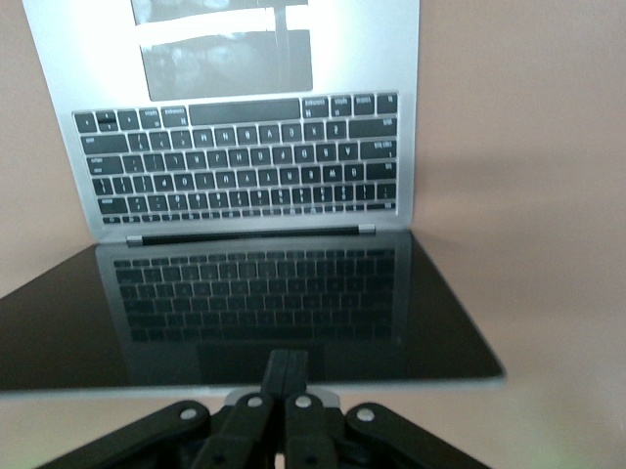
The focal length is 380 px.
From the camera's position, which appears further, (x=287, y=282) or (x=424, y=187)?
(x=424, y=187)

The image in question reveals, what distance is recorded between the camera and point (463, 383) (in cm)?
15.7

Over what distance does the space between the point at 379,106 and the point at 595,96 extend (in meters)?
0.18

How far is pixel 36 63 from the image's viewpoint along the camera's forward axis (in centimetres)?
30.9

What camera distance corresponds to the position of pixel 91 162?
0.33m

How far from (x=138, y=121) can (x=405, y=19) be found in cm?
23.3

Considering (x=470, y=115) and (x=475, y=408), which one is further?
(x=475, y=408)

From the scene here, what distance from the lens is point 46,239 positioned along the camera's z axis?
0.36 metres

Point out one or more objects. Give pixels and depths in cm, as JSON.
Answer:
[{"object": "laptop", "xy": [245, 176], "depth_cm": 33.4}]

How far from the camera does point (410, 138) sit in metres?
0.32

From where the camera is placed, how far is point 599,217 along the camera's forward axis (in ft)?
1.16

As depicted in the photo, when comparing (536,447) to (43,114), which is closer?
(43,114)

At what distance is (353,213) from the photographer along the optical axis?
0.35 meters

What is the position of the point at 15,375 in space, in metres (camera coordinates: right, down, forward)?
(-0.139, 0.065, 0.174)

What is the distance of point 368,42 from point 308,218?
6.04 inches

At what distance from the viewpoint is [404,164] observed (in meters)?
0.33

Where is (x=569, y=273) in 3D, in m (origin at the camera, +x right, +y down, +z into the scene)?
(0.253, 0.037, 0.373)

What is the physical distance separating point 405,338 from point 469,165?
0.21m
